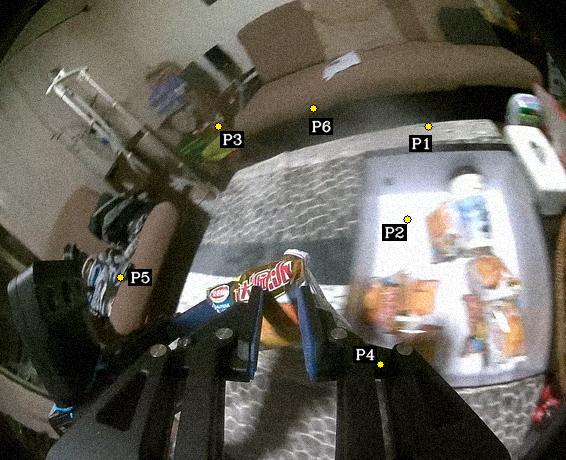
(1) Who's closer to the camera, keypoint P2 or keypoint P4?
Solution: keypoint P4
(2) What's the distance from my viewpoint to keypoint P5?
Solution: 78.8 cm
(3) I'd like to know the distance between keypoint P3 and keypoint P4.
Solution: 150.8 cm
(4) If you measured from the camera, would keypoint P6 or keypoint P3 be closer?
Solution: keypoint P6
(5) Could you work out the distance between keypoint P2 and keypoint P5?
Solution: 106.9 cm
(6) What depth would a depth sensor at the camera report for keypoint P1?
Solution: 41.1 cm
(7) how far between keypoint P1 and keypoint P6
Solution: 64.5 cm
